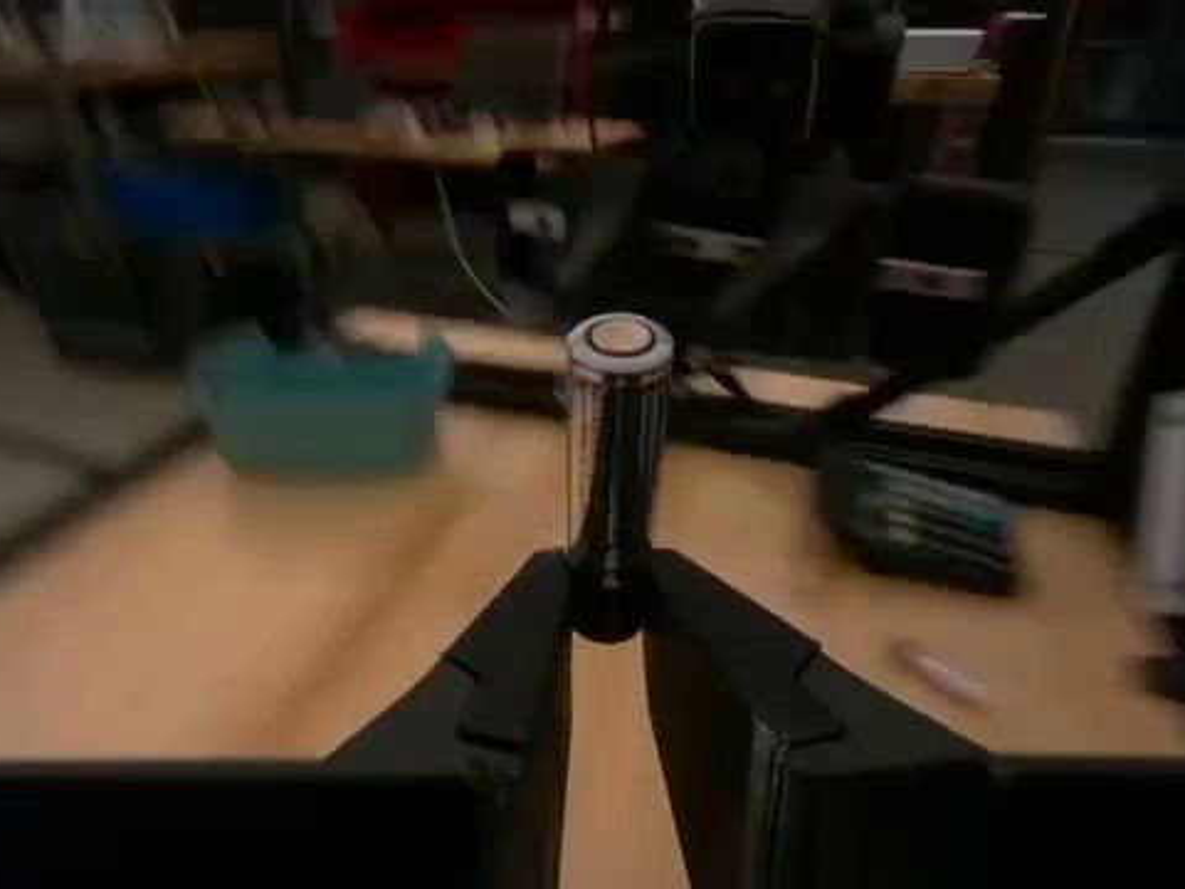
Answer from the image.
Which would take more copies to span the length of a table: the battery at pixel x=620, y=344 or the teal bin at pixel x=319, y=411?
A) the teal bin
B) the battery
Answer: B
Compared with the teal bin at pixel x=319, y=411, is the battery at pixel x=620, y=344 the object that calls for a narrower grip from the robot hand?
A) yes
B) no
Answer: A
